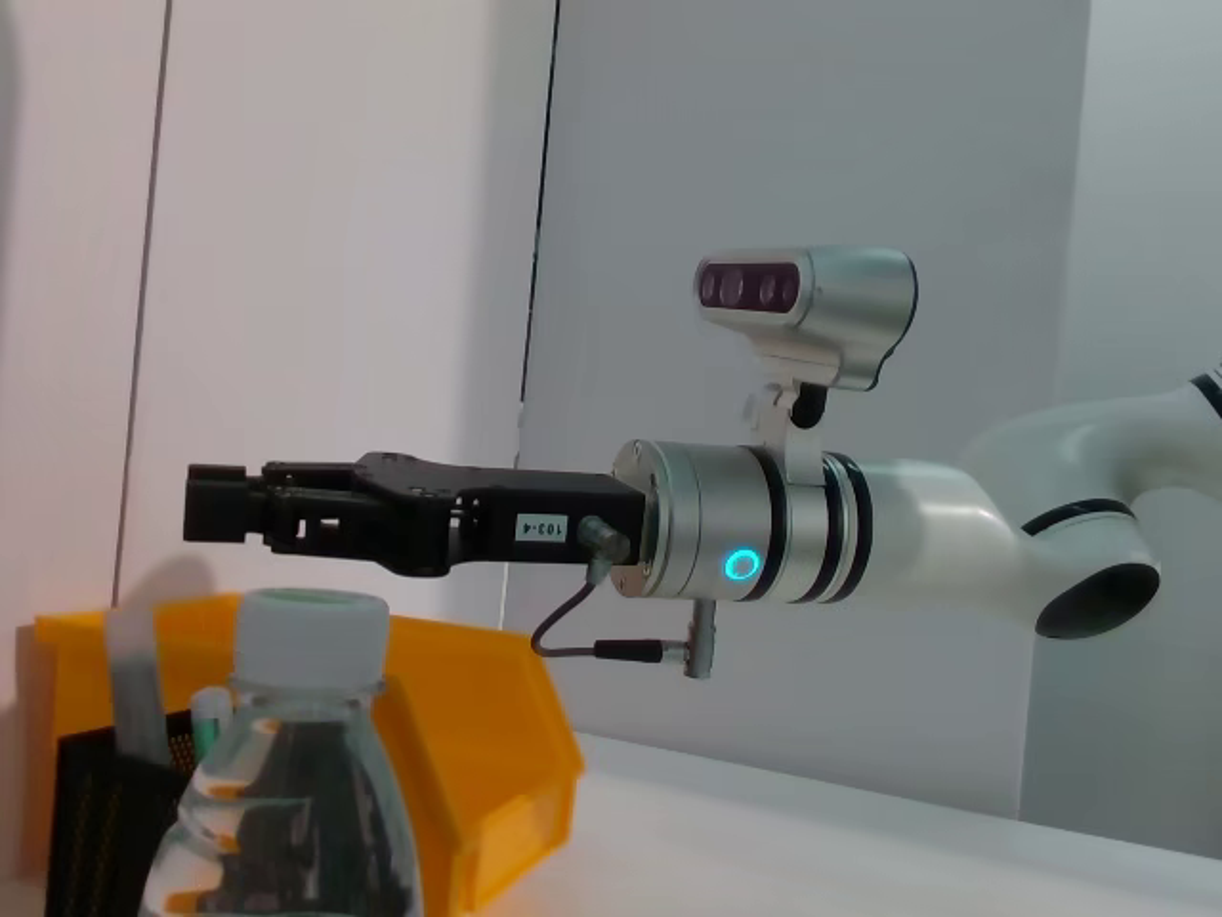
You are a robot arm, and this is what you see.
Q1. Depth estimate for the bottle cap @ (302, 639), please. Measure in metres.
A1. 0.226 metres

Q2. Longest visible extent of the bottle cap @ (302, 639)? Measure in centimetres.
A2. 2.9 centimetres

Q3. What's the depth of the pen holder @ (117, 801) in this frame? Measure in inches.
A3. 14.3 inches

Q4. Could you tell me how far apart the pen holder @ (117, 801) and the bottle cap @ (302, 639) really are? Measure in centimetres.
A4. 18.0 centimetres

